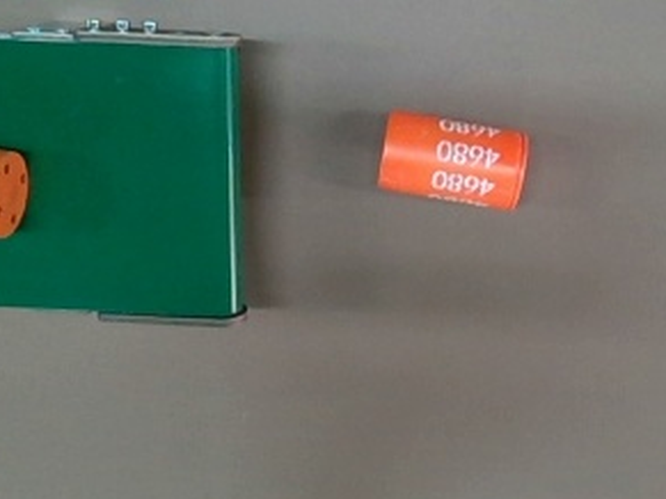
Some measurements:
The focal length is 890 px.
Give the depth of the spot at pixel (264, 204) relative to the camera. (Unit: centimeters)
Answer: approx. 55.5 centimeters
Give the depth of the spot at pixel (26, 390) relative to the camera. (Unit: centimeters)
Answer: approx. 61.7 centimeters
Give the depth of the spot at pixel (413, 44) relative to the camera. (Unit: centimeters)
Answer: approx. 51.2 centimeters
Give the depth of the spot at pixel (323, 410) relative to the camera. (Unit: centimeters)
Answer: approx. 60.0 centimeters
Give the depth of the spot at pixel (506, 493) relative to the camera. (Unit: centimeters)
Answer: approx. 60.8 centimeters
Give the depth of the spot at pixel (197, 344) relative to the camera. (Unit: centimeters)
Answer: approx. 59.2 centimeters
